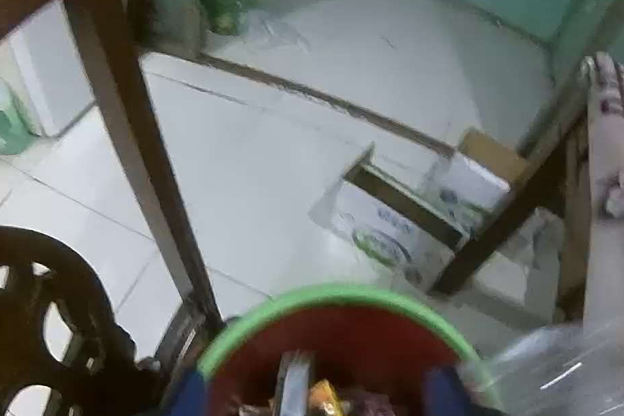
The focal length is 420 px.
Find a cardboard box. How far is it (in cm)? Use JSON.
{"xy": [377, 214], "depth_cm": 98.8}
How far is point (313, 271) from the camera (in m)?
1.07
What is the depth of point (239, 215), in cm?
112.3
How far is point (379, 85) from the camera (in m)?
1.48
